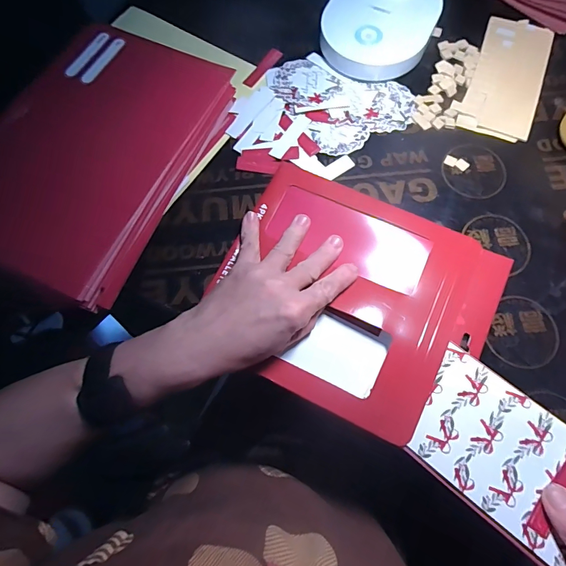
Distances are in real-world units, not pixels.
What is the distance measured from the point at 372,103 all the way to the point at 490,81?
130 millimetres

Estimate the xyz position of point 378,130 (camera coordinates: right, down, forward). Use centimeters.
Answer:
(10.1, -16.2, 39.8)

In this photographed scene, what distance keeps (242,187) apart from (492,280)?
25.1 cm

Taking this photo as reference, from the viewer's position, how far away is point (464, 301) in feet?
1.07

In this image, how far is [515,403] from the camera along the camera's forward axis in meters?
0.28

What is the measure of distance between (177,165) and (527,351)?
354mm

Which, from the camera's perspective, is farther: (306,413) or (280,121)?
(306,413)

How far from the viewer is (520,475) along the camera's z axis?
271 mm

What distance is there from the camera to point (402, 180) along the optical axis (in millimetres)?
378

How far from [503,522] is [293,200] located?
0.30m

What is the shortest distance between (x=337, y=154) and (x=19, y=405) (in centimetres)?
35.3

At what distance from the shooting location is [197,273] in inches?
13.90

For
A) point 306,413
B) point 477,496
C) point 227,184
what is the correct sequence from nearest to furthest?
point 477,496 → point 227,184 → point 306,413

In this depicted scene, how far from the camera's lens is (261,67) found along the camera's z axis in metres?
0.43

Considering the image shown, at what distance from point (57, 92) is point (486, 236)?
0.44 meters

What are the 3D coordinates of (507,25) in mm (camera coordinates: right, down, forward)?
(259, -297, 433)

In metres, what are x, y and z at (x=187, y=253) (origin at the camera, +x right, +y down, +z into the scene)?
(-0.092, -0.028, 0.360)

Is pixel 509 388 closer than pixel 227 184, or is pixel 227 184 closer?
pixel 509 388

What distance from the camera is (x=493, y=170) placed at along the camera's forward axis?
0.38 m

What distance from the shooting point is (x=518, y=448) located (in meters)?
0.28

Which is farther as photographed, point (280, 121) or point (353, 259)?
point (280, 121)

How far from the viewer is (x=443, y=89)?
40.9cm

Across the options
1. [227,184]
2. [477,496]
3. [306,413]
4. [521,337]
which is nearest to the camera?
[477,496]
